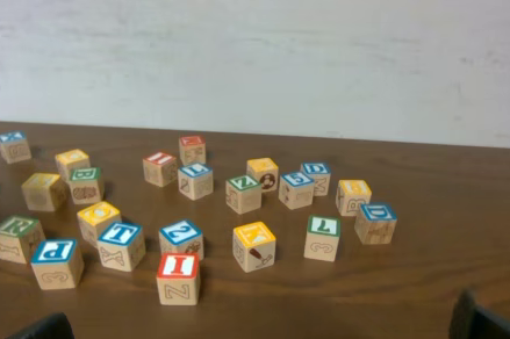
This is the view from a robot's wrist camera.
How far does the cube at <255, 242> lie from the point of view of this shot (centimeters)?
32.9cm or so.
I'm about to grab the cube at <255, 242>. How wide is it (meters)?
Something like 0.039m.
